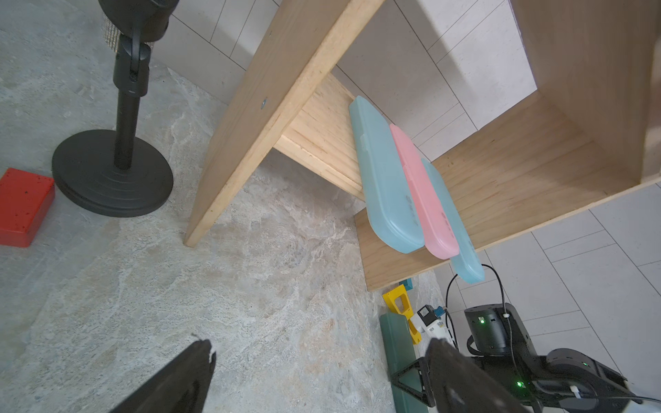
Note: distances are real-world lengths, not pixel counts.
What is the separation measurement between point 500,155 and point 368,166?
0.978ft

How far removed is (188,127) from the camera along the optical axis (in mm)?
377

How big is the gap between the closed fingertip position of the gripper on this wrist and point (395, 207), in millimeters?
158

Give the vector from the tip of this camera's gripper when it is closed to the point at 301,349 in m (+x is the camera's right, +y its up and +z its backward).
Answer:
(-0.029, -0.132, -0.245)

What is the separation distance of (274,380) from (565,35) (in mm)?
461

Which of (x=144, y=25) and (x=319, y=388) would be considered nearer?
(x=144, y=25)

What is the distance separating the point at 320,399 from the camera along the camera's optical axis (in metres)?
0.328

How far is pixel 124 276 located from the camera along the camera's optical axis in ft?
0.796

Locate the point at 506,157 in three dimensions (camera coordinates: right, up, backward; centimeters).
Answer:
(30.6, 9.3, -38.2)

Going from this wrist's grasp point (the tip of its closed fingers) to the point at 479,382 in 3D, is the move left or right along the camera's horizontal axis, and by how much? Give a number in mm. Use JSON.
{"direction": "right", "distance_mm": 45}

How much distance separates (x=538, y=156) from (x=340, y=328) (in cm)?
40.3

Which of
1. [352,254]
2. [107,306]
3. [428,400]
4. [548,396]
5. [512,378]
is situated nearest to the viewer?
[107,306]

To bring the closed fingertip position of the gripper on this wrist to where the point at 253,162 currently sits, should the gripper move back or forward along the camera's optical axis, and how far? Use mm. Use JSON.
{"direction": "forward", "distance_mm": 103}

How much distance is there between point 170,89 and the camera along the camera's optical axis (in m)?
0.386

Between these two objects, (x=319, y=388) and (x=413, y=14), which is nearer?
(x=319, y=388)

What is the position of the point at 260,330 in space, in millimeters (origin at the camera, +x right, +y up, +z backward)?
(-83, -144, -314)

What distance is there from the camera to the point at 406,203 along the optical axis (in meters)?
0.245

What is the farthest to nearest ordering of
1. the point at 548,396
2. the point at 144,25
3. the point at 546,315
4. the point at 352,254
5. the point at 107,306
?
the point at 546,315 → the point at 352,254 → the point at 548,396 → the point at 107,306 → the point at 144,25

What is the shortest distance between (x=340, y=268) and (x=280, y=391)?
0.229 m

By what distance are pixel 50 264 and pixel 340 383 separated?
0.376 meters

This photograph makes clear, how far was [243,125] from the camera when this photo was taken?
9.20 inches

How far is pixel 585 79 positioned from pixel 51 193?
20.91 inches

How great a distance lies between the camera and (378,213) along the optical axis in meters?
0.207

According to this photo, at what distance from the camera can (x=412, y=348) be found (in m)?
0.491

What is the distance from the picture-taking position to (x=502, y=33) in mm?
434

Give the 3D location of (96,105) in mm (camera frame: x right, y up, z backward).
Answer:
(-288, 135, -297)

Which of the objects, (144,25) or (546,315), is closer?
(144,25)
